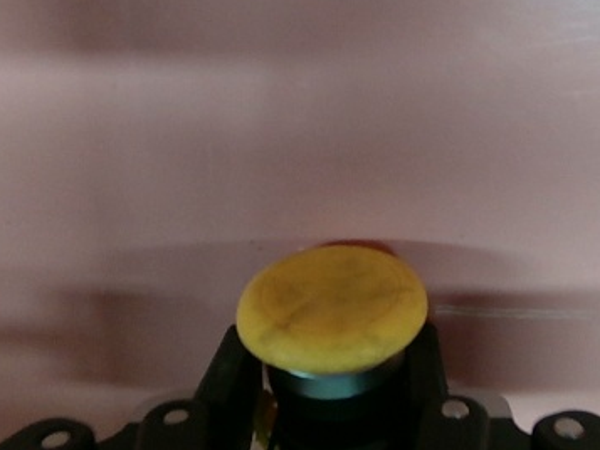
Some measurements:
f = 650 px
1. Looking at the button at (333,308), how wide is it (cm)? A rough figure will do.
around 4 cm
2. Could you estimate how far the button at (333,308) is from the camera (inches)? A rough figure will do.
around 5 in
